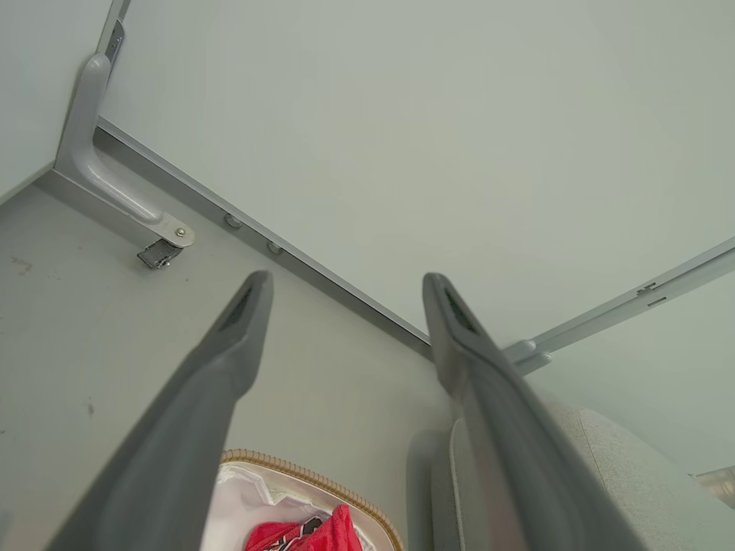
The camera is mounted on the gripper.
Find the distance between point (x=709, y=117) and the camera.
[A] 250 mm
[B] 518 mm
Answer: B
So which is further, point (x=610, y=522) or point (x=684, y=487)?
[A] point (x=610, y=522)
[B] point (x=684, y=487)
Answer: B
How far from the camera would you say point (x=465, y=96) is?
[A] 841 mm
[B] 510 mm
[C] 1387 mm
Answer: B
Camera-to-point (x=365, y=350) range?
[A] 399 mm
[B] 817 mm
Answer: B
